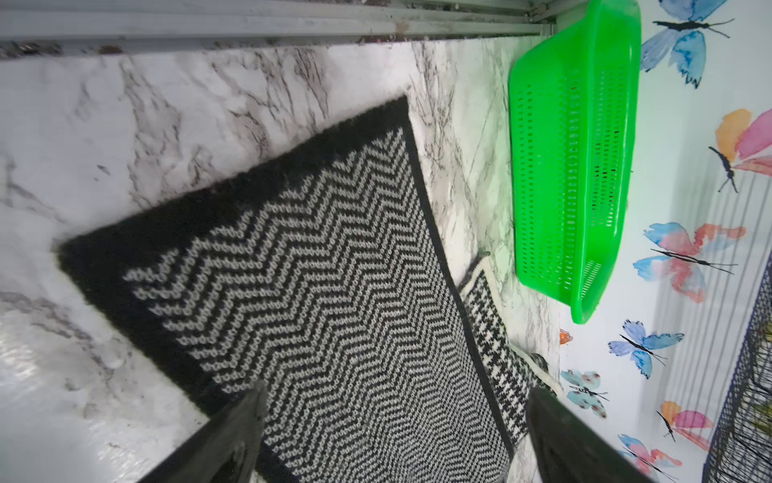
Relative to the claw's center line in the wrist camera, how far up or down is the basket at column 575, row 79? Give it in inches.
Looking through the wrist camera, the vertical separation between the gripper's forward line and the basket at column 575, row 79 is 4.2 inches up.

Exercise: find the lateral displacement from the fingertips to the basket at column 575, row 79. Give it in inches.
The TCP must translate sideways to align with the basket at column 575, row 79, by 7.4 inches to the right.

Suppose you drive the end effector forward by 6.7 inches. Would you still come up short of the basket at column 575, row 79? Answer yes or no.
yes

